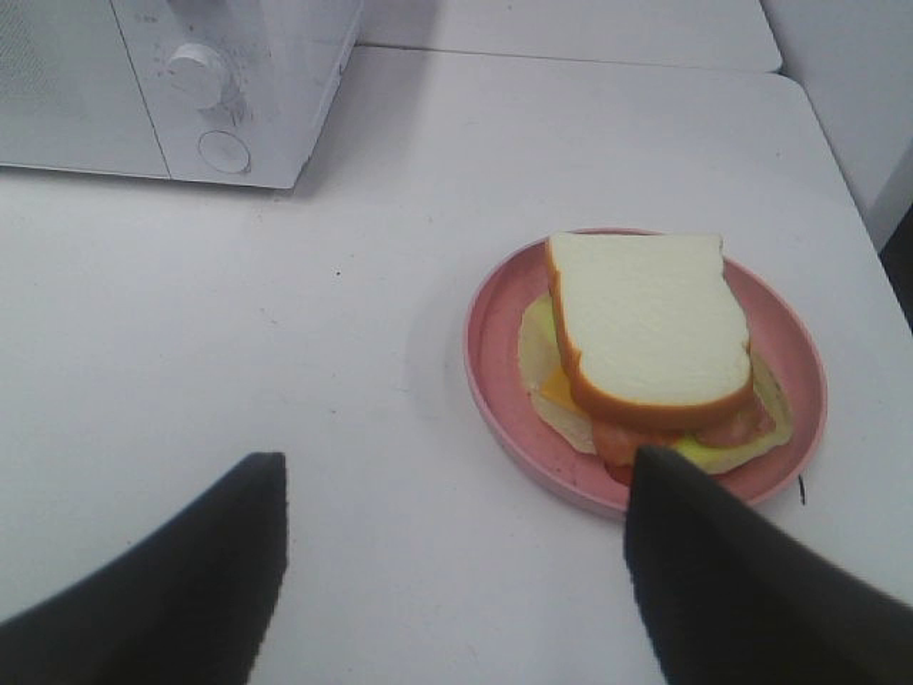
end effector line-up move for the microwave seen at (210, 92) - Left 0.145 meters; up 0.043 meters
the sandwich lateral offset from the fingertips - Right 0.102 meters
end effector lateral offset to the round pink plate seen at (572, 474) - Right 0.068 meters
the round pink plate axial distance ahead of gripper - 0.232 meters
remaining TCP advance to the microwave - 0.369 meters
